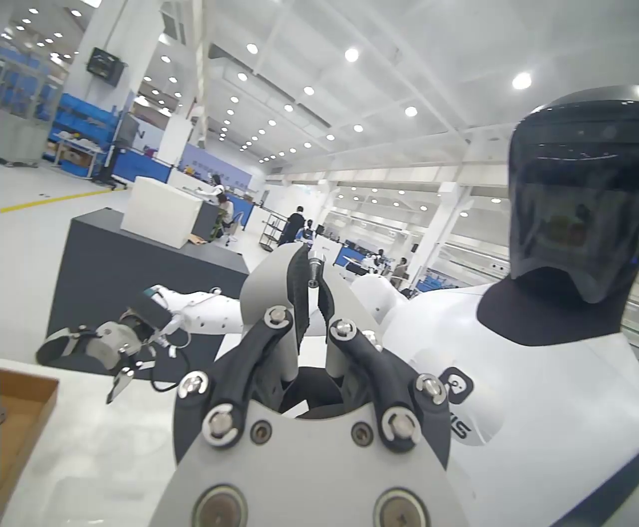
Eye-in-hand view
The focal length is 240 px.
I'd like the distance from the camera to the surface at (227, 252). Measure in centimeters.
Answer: approximately 139.6 cm
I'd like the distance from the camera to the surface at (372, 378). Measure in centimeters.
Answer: approximately 7.4 cm
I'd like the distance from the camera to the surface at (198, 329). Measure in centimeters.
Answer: approximately 54.5 cm
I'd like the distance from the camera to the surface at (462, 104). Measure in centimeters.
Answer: approximately 446.7 cm
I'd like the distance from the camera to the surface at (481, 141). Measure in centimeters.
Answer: approximately 515.6 cm
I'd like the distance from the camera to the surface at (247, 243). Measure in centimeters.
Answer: approximately 582.0 cm
